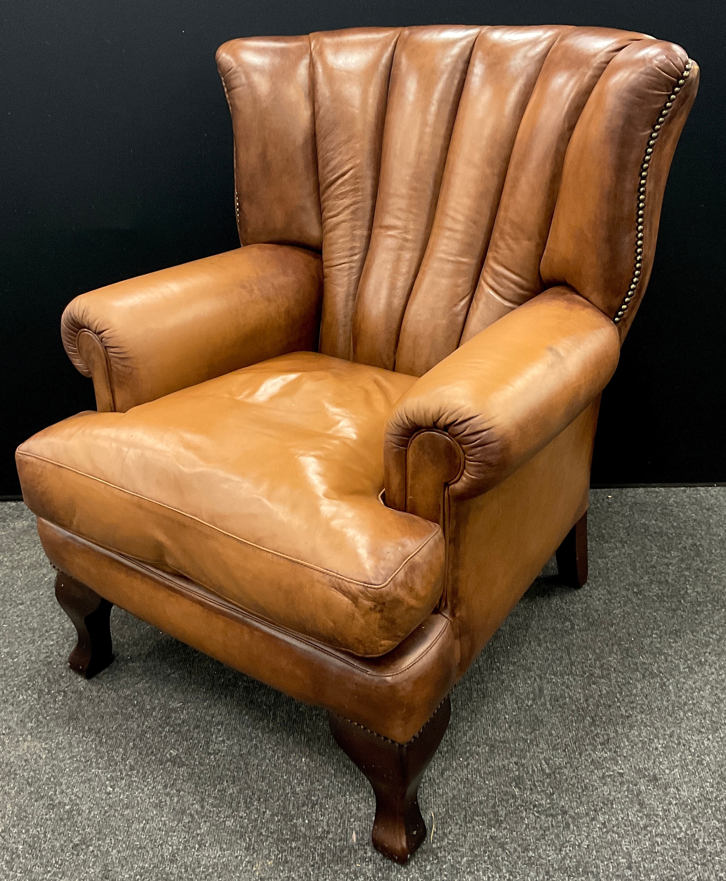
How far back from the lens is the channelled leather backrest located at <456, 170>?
1.87 metres

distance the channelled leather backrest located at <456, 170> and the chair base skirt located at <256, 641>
0.81 metres

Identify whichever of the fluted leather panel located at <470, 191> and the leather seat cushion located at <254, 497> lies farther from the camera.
the fluted leather panel

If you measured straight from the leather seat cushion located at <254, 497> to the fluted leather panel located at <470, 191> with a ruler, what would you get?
0.66 metres

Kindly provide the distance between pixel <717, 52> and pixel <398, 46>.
0.58 metres

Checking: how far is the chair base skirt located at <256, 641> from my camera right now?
1.56 metres

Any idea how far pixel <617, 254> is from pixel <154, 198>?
1.00 metres

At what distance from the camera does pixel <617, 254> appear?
1.68 metres

